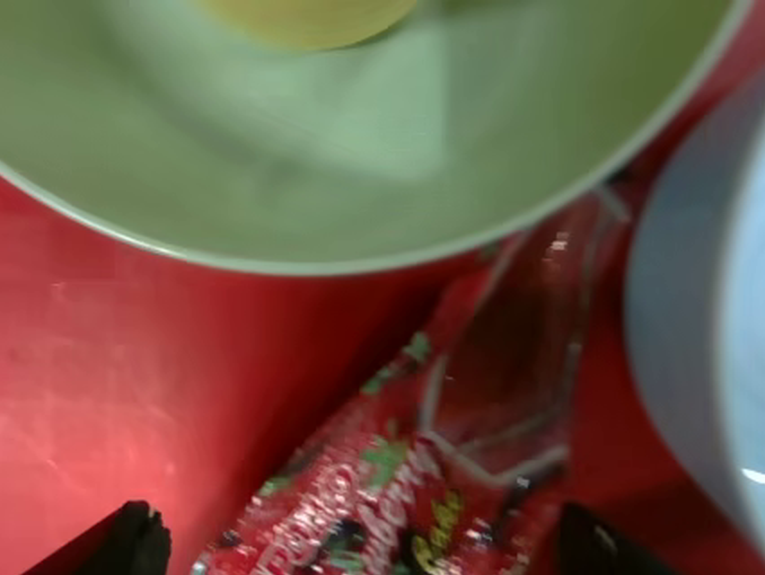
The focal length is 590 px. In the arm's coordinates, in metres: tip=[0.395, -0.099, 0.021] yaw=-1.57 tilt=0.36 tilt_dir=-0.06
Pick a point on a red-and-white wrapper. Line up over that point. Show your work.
Red-and-white wrapper: at (378, 521)
Spot straight below the gripper: (354, 477)
Error right in the image ≈ 0.005 m
Error up in the image ≈ -0.010 m
Image right, in the arm's axes = (cos(yaw), sin(yaw)) = (cos(-1.57), sin(-1.57)) = (0.001, -1.000)
Image up, in the arm's axes = (-sin(yaw), cos(yaw)) = (1.000, 0.001)
Move = error right * image right + error up * image up = 0.005 * (0.001, -1.000) + (-0.010) * (1.000, 0.001) = (-0.010, -0.005) m
New position = tip + move = (0.395, -0.099) + (-0.010, -0.005) = (0.385, -0.104) m
Distance to move = sqrt((-0.010)^2 + (-0.005)^2) = 0.011 m
Lined up already (within 0.02 m)? 0.011 < 0.02, so yes
